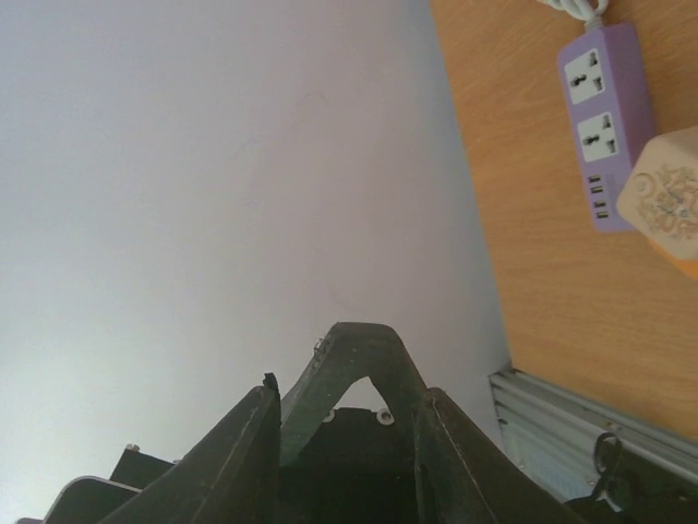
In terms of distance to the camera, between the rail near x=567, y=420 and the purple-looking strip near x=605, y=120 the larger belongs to the rail.
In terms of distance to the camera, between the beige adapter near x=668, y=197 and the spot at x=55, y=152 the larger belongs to the spot at x=55, y=152.
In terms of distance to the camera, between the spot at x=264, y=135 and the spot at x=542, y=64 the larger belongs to the spot at x=264, y=135.
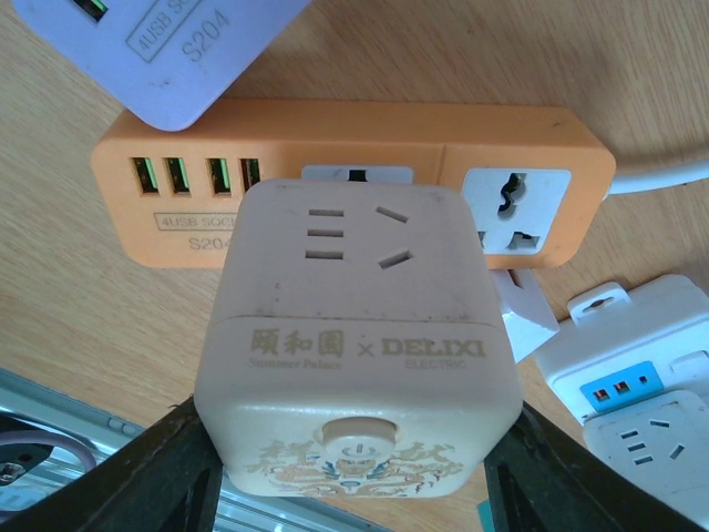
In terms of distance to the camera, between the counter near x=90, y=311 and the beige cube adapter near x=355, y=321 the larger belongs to the counter.
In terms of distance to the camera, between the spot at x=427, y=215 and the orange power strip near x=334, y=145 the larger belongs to the orange power strip near x=334, y=145.
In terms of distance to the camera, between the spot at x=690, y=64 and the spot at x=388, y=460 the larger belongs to the spot at x=690, y=64.
